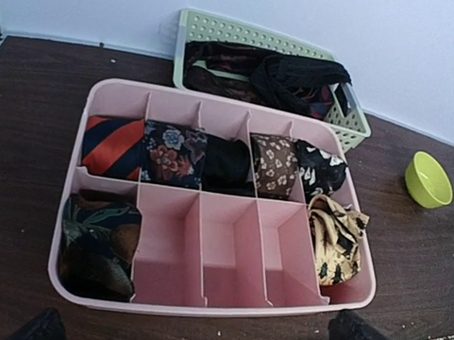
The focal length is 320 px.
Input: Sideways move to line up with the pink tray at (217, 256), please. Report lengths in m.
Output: Measured sideways from the fingers, the position of the pink tray at (217, 256) is 0.022 m to the right.
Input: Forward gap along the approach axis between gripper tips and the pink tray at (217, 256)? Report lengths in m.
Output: The forward offset of the pink tray at (217, 256) from the gripper's fingertips along the gripper's pointing direction is 0.205 m.
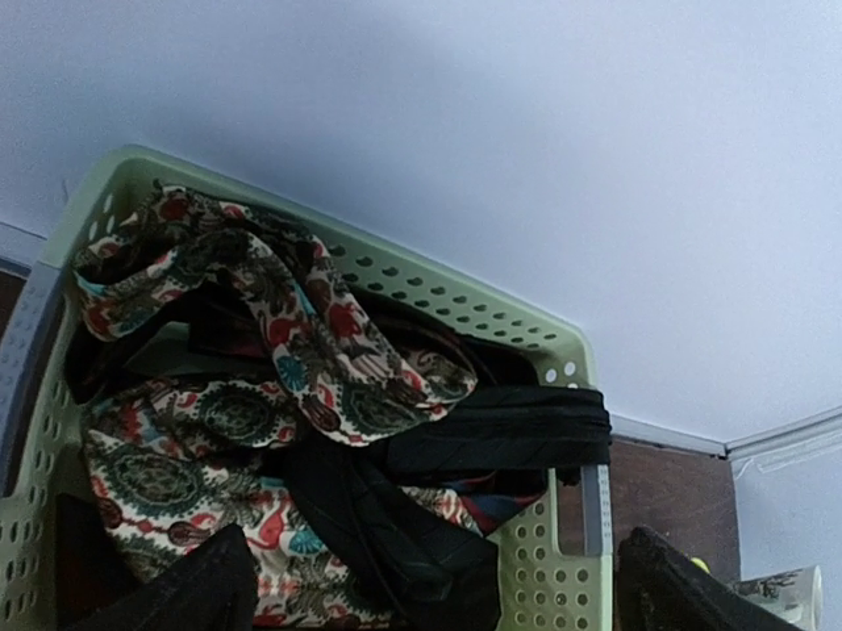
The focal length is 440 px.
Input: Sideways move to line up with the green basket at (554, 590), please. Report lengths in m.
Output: Measured sideways from the fingers, the position of the green basket at (554, 590) is 0.072 m to the right.
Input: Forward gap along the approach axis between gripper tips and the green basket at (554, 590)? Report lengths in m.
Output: The forward offset of the green basket at (554, 590) from the gripper's fingertips along the gripper's pointing direction is 0.080 m.
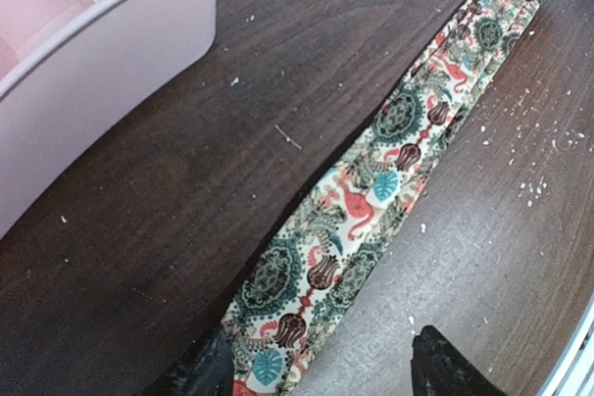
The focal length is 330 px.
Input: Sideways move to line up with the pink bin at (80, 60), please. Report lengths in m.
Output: Measured sideways from the fingers, the position of the pink bin at (80, 60) is 0.088 m to the left.
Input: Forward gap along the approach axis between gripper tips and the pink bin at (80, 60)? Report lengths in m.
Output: The forward offset of the pink bin at (80, 60) from the gripper's fingertips along the gripper's pointing direction is 0.038 m.
